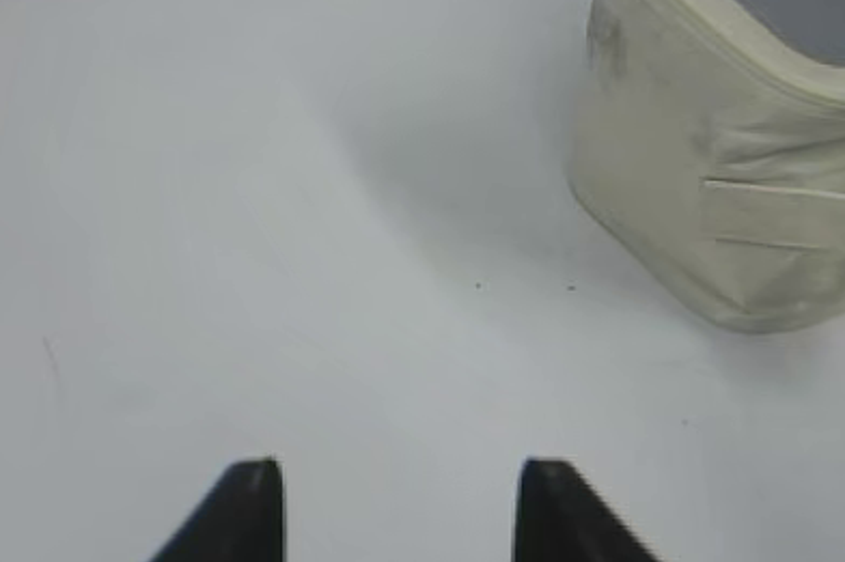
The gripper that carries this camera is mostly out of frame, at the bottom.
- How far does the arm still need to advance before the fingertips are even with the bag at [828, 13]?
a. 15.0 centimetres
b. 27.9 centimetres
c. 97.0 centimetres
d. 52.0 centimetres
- b
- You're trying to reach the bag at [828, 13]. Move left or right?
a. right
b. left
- a
